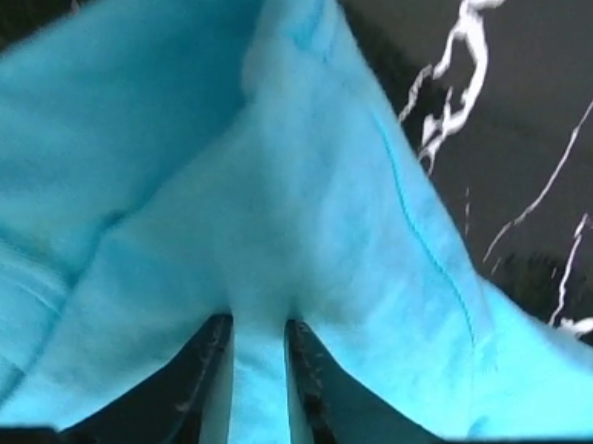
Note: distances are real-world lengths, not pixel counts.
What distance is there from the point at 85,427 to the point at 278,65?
3.14 inches

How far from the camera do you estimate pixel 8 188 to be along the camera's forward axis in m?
0.116

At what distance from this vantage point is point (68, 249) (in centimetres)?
12.7

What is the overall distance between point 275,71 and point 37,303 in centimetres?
7.2

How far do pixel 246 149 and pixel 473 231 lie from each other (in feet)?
0.253

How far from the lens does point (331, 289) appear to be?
147 millimetres

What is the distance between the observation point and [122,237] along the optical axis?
0.129 m

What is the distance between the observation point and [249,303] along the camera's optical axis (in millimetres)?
144

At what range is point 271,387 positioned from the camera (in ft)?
0.507

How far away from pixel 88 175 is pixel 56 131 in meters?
0.011

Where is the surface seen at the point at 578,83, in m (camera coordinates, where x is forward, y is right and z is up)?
(0.164, 0.074, 0.036)

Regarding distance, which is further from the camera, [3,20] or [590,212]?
[590,212]

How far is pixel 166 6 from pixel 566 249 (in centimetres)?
14.3

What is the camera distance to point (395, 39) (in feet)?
0.447

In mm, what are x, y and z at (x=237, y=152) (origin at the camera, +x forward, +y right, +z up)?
(128, -13, 15)

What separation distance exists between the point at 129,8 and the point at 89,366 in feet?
0.264

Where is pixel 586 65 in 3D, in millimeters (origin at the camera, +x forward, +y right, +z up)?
(162, 75, 41)

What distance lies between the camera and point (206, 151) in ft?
0.417

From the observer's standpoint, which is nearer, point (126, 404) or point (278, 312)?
point (126, 404)

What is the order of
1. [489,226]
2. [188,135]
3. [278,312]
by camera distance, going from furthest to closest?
[489,226] > [278,312] > [188,135]

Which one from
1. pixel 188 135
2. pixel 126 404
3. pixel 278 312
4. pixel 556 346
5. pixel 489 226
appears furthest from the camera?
pixel 556 346

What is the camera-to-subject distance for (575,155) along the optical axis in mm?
175

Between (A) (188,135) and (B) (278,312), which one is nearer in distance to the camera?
(A) (188,135)
